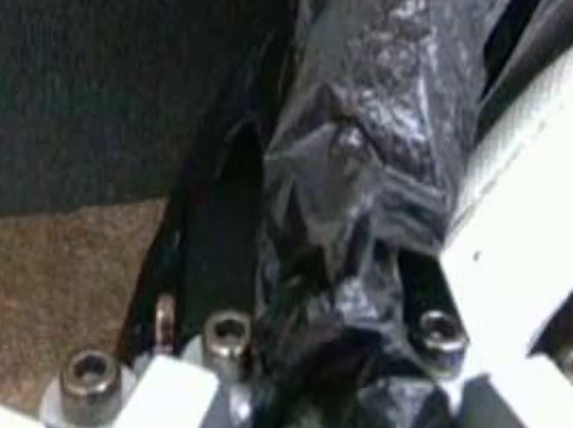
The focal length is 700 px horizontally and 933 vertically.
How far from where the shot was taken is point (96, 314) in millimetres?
462

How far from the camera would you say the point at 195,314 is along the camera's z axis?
0.11m

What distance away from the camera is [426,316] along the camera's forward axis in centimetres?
10.4

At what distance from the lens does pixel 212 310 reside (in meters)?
0.11

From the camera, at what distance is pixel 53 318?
1.479 feet

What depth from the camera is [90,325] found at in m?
0.46

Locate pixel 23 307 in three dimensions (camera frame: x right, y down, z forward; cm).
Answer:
(-17.0, 4.5, 44.6)

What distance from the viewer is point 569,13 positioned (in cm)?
17.2

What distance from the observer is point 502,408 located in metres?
0.09

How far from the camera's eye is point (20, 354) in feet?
1.43
